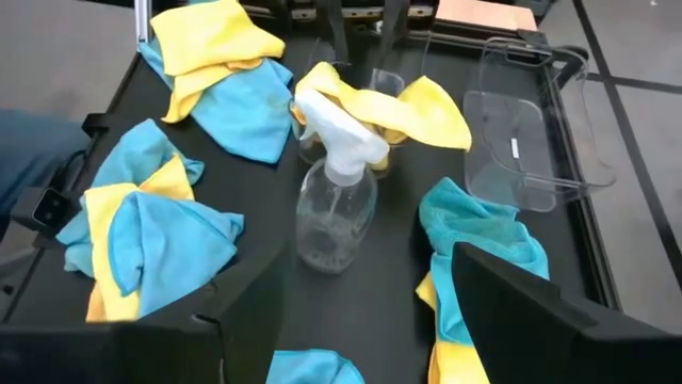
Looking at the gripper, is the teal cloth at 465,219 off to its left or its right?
Right.

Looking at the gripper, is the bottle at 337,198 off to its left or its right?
Left.

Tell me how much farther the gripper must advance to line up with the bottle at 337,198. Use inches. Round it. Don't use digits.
Seven inches.

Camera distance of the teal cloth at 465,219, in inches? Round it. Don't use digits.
Eighteen inches.

